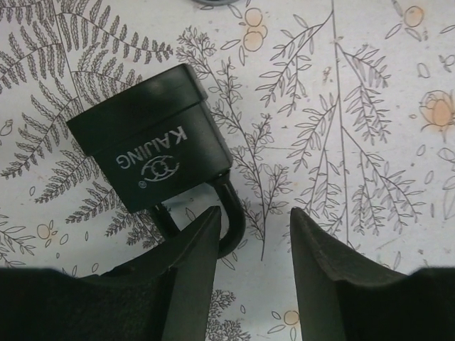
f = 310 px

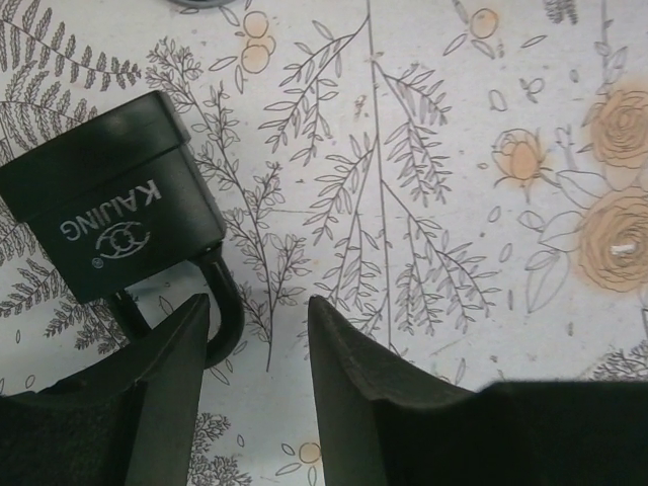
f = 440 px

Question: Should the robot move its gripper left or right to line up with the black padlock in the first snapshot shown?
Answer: left

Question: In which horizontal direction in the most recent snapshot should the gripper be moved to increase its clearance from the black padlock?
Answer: right

